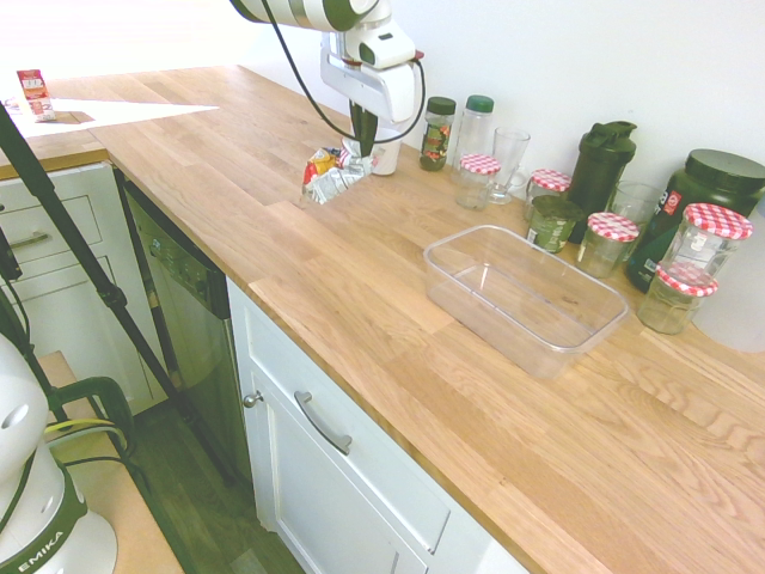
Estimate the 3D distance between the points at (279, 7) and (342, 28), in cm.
7.8
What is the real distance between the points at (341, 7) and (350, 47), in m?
0.12
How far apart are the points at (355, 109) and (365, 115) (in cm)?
2.6
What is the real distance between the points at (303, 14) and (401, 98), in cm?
16.4
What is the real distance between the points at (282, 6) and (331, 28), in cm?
6.1
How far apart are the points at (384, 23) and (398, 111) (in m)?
0.11
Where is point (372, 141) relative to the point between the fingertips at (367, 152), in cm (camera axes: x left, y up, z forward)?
-0.9, 1.1, -2.4
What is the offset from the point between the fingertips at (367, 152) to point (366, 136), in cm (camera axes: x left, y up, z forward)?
0.1, 1.3, -4.1
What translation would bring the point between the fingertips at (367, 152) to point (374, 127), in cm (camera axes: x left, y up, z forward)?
-1.3, 2.7, -4.7
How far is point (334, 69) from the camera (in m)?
0.72
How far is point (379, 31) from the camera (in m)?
0.61
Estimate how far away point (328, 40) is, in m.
0.70
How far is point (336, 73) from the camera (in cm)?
72.0
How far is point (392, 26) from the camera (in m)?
0.62
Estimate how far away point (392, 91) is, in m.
0.62
